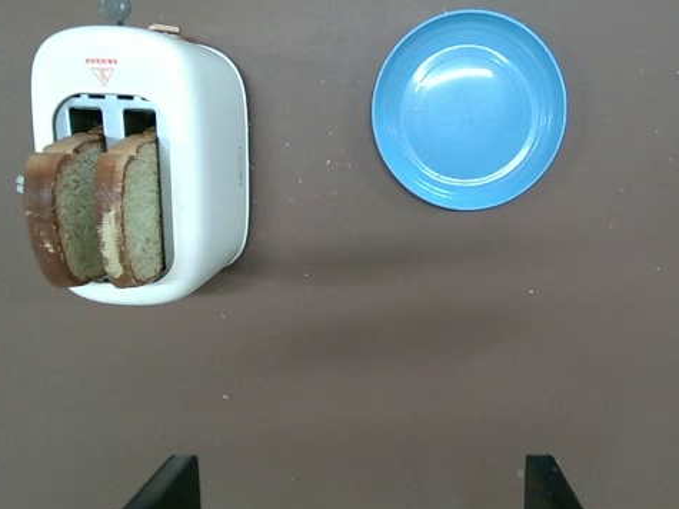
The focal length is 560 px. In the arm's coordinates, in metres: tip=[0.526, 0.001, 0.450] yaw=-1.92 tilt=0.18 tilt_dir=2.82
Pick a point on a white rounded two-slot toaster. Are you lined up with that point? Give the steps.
White rounded two-slot toaster: at (119, 79)
Going straight down, the gripper lands at: (387, 203)
Gap right in the image ≈ -0.198 m
Gap up in the image ≈ 0.128 m
Image right, in the arm's axes = (cos(yaw), sin(yaw)) = (cos(-1.92), sin(-1.92)) = (-0.342, -0.940)
Image up, in the arm's axes = (-sin(yaw), cos(yaw)) = (0.940, -0.342)
Move = gap right × image right + gap up × image up = -0.198 × (-0.342, -0.940) + 0.128 × (0.940, -0.342) = (0.188, 0.142) m
Target = tip + move = (0.526, 0.001) + (0.188, 0.142) = (0.714, 0.143) m
Distance to move = √(0.188² + 0.142²) = 0.236 m
Lined up (within 0.02 m)? 0.236 ≥ 0.02, so no
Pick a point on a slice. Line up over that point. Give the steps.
Slice: at (59, 173)
Going straight down, the gripper lands at: (387, 203)
Gap right in the image ≈ -0.217 m
Gap up in the image ≈ 0.065 m
Image right, in the arm's axes = (cos(yaw), sin(yaw)) = (cos(-1.92), sin(-1.92)) = (-0.342, -0.940)
Image up, in the arm's axes = (-sin(yaw), cos(yaw)) = (0.940, -0.342)
Move = gap right × image right + gap up × image up = -0.217 × (-0.342, -0.940) + 0.065 × (0.940, -0.342) = (0.135, 0.182) m
Target = tip + move = (0.526, 0.001) + (0.135, 0.182) = (0.661, 0.183) m
Distance to move = √(0.135² + 0.182²) = 0.227 m
Lined up already (within 0.02 m)? 0.227 ≥ 0.02, so no
